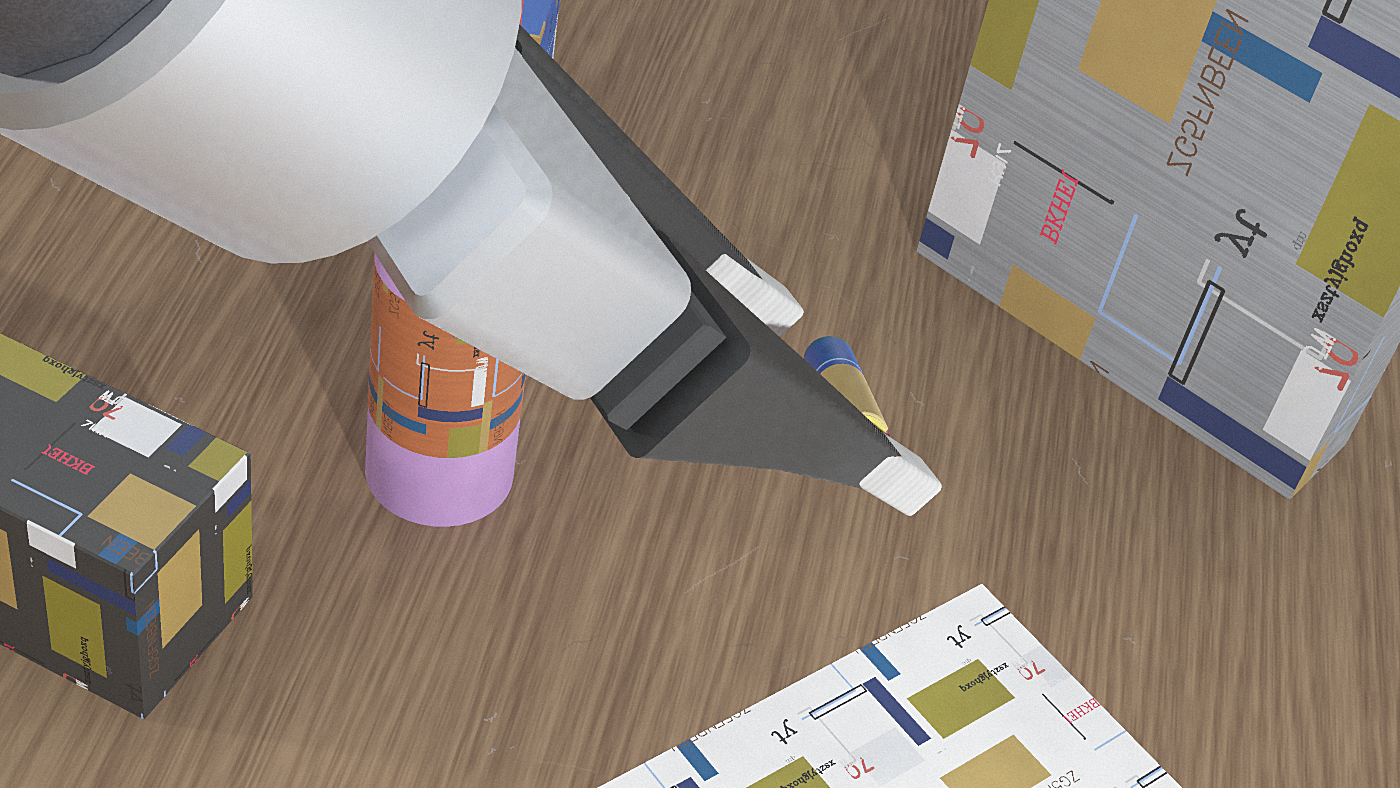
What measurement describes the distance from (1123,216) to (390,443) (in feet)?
1.079

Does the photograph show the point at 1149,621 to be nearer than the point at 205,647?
No

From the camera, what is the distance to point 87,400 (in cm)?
72.7

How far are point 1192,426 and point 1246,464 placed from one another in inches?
1.14

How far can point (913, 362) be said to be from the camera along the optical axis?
0.924 metres

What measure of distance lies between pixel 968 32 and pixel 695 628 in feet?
1.490

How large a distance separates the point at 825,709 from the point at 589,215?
54.2cm

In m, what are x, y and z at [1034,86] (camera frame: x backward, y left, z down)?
(-0.883, -0.144, -0.132)

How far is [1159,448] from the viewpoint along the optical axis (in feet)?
2.976

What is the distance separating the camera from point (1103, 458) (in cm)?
89.7

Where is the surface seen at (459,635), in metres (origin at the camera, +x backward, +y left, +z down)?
(-0.779, 0.091, 0.091)

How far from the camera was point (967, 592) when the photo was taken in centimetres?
83.1

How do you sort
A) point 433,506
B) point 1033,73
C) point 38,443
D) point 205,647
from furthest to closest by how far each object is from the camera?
point 1033,73 > point 433,506 > point 205,647 > point 38,443

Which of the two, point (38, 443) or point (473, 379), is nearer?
point (38, 443)

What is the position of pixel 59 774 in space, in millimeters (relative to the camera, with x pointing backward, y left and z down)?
(-712, 222, 132)

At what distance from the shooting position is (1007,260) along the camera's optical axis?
941 millimetres

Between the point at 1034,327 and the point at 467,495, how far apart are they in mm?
292

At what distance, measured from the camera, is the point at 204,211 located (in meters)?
0.247

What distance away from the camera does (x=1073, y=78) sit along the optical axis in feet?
2.844

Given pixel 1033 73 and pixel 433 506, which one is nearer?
pixel 433 506

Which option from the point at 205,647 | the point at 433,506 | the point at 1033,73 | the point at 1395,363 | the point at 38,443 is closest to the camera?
the point at 38,443

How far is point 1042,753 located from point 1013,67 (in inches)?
11.69

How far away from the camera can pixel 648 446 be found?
0.943ft
